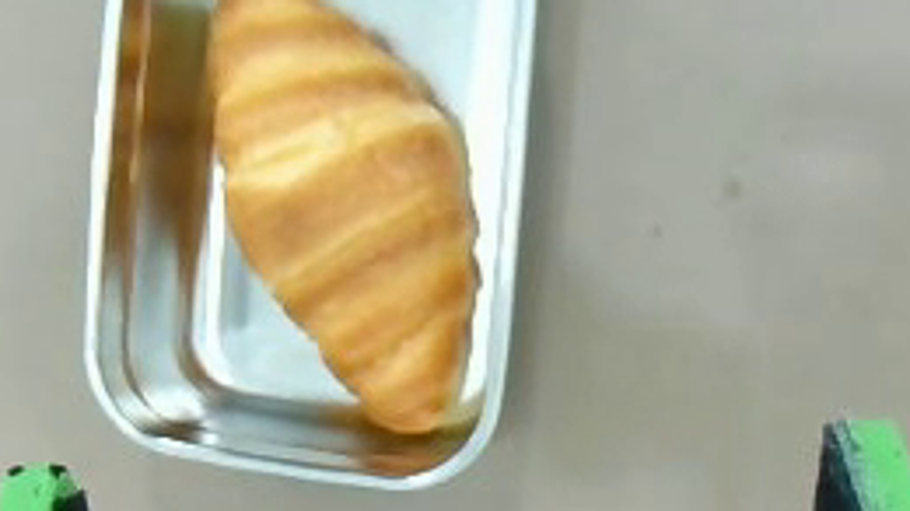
The width across the croissant seen at [341, 155] works out to 6.8 cm.
Measured along its longest side, the croissant seen at [341, 155] is about 12.5 cm.
The photo places the croissant seen at [341, 155] at a depth of 34.9 cm.
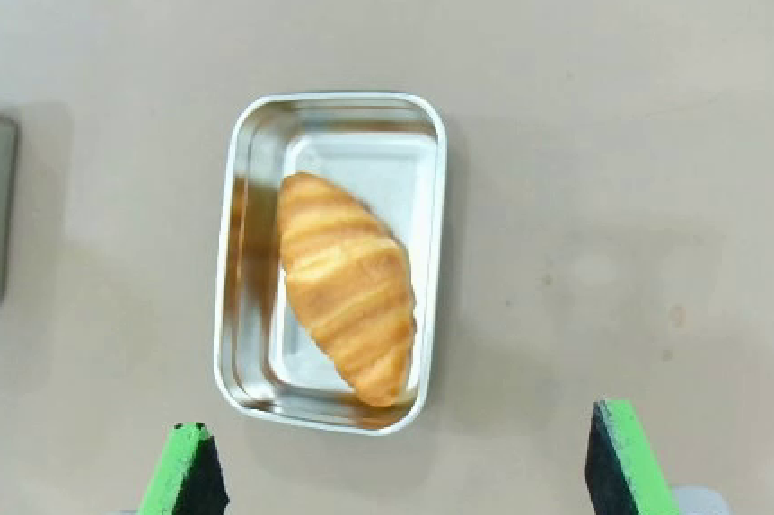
The width across the golden-brown croissant seen at [345, 264] works out to 6.8 cm.
Measured along its longest side, the golden-brown croissant seen at [345, 264] is about 12.7 cm.
The photo places the container seen at [378, 146] at a depth of 39.3 cm.
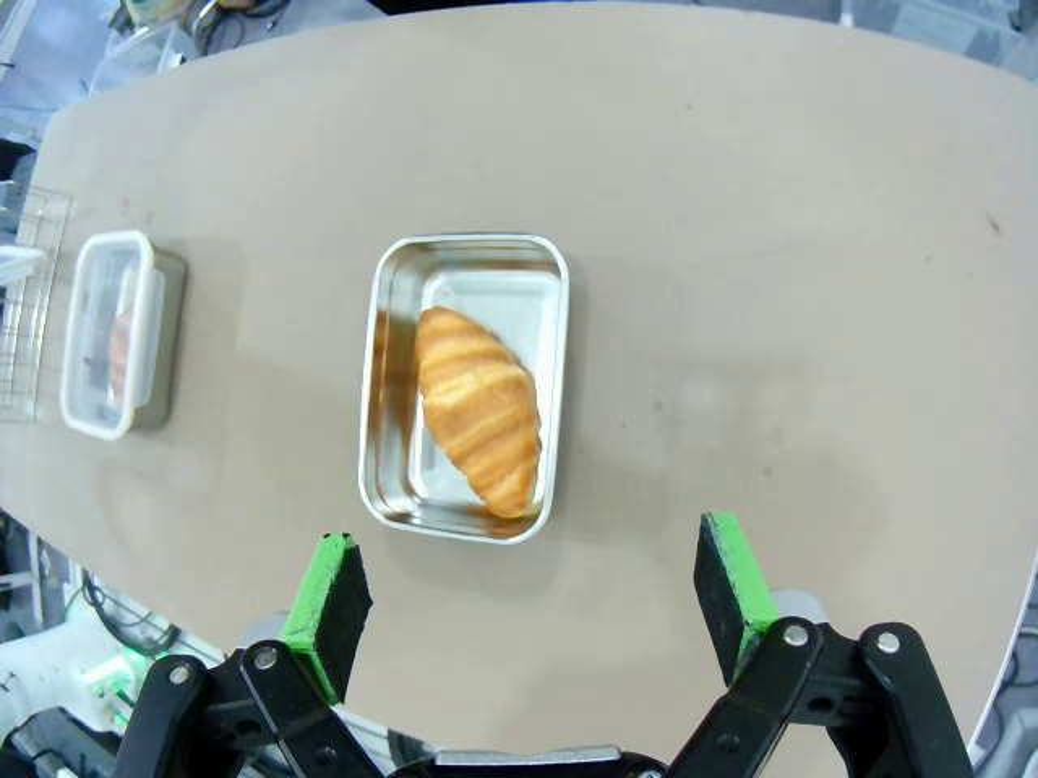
The photo places the croissant seen at [477, 393] at a depth of 34.9 cm.
